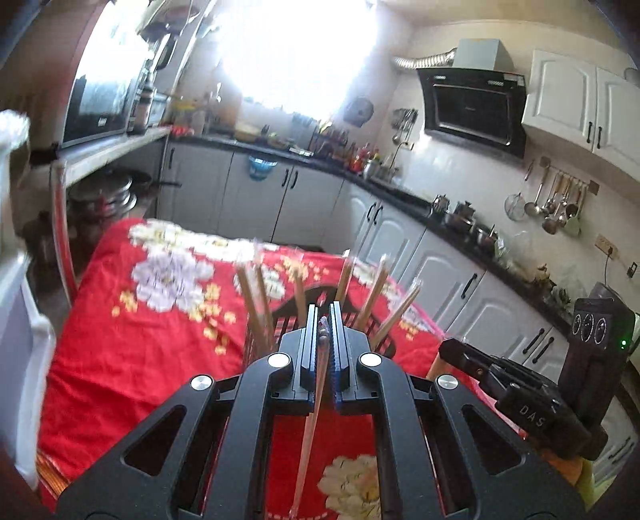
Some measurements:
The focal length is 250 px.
Query: Depth estimate for the range hood at column 475, row 104, please.
Result: 115 centimeters.
Query: Find which of pixel column 122, row 305 and pixel column 300, row 183 lies farther from the camera.
Result: Pixel column 300, row 183.
Query: Pixel column 326, row 200: more than 400 centimeters from the lens or not?
Result: No.
Query: In terms of depth, which comes first from the camera: pixel column 199, row 274 or pixel column 342, row 209?
Result: Pixel column 199, row 274.
